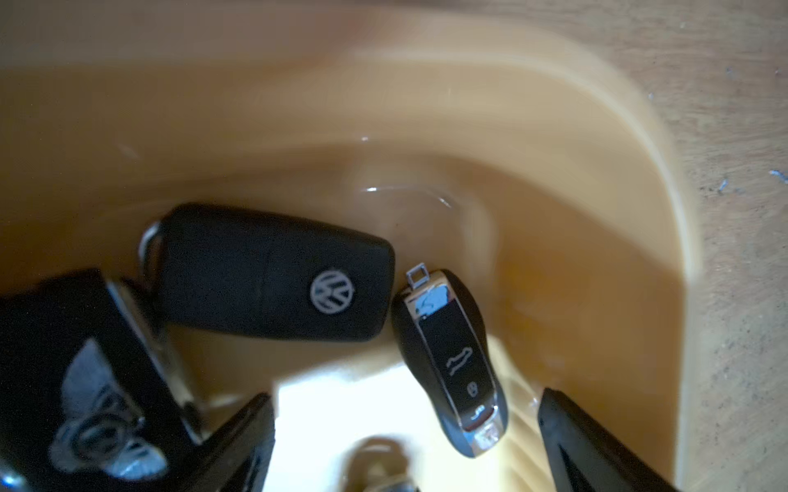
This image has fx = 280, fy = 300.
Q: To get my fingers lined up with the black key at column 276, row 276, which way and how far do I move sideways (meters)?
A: 0.037 meters to the left
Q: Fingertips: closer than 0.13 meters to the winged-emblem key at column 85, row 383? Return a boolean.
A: True
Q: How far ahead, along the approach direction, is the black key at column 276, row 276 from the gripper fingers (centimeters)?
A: About 0.6 centimeters
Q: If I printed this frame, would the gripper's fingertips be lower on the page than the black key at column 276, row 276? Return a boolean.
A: True
